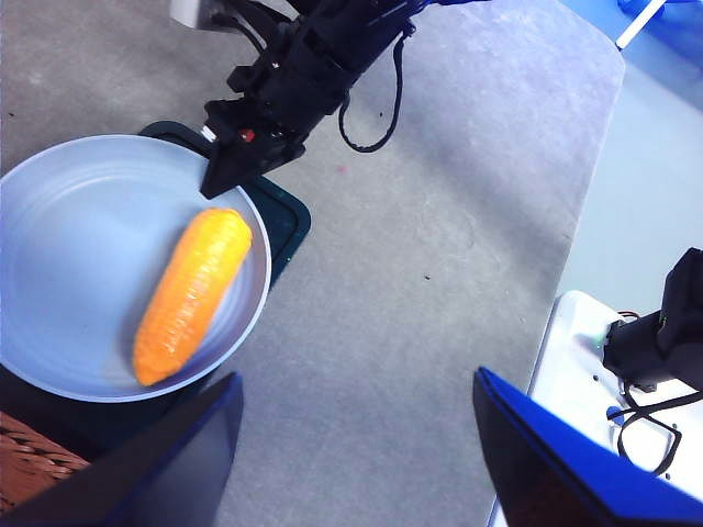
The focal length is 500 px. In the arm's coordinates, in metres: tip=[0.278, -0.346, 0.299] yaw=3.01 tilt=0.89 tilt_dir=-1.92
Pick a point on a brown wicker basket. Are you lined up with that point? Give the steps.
Brown wicker basket: pixel (33, 461)
Spot straight below the gripper: (263, 487)
Offset right in the image ≈ -0.131 m
Offset up in the image ≈ 0.004 m
Image right, in the arm's axes = (cos(yaw), sin(yaw)) = (cos(3.01), sin(3.01)) = (-0.991, 0.131)
Image up, in the arm's axes = (-sin(yaw), cos(yaw)) = (-0.131, -0.991)
Move = offset right * image right + offset up * image up = -0.131 * (-0.991, 0.131) + 0.004 * (-0.131, -0.991) = (0.129, -0.021) m
Goal = tip + move = (0.278, -0.346) + (0.129, -0.021) = (0.407, -0.367) m
Distance to move = sqrt(0.129^2 + (-0.021)^2) = 0.131 m
Lined up (within 0.02 m)? 0.131 >= 0.02, so no
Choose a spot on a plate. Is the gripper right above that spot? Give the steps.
Plate: pixel (96, 209)
Spot straight below the gripper: (263, 487)
Offset right in the image ≈ -0.151 m
Offset up in the image ≈ 0.196 m
Image right, in the arm's axes = (cos(yaw), sin(yaw)) = (cos(3.01), sin(3.01)) = (-0.991, 0.131)
Image up, in the arm's axes = (-sin(yaw), cos(yaw)) = (-0.131, -0.991)
Move = offset right * image right + offset up * image up = -0.151 * (-0.991, 0.131) + 0.196 * (-0.131, -0.991) = (0.124, -0.214) m
Goal = tip + move = (0.278, -0.346) + (0.124, -0.214) = (0.402, -0.560) m
Distance to move = sqrt(0.124^2 + (-0.214)^2) = 0.247 m
Lined up (within 0.02 m)? 0.247 >= 0.02, so no
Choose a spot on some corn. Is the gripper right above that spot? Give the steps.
Corn: pixel (211, 251)
Spot straight below the gripper: (263, 487)
Offset right in the image ≈ -0.057 m
Offset up in the image ≈ 0.152 m
Image right, in the arm's axes = (cos(yaw), sin(yaw)) = (cos(3.01), sin(3.01)) = (-0.991, 0.131)
Image up, in the arm's axes = (-sin(yaw), cos(yaw)) = (-0.131, -0.991)
Move = offset right * image right + offset up * image up = -0.057 * (-0.991, 0.131) + 0.152 * (-0.131, -0.991) = (0.037, -0.158) m
Goal = tip + move = (0.278, -0.346) + (0.037, -0.158) = (0.315, -0.504) m
Distance to move = sqrt(0.037^2 + (-0.158)^2) = 0.162 m
Lined up (within 0.02 m)? 0.162 >= 0.02, so no
